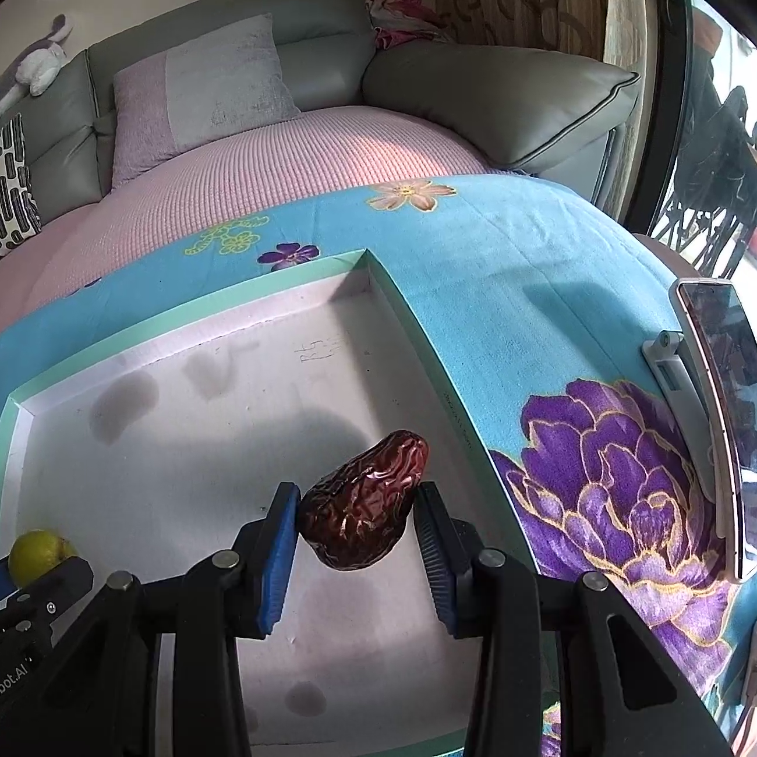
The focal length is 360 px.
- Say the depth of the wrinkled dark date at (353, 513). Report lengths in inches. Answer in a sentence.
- Looking through the camera, the wrinkled dark date at (353, 513) is about 4.2 in away.
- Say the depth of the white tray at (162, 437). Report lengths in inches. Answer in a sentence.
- Looking through the camera, the white tray at (162, 437) is about 7.0 in away.
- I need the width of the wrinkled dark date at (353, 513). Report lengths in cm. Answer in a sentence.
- The wrinkled dark date at (353, 513) has a width of 3.1 cm.
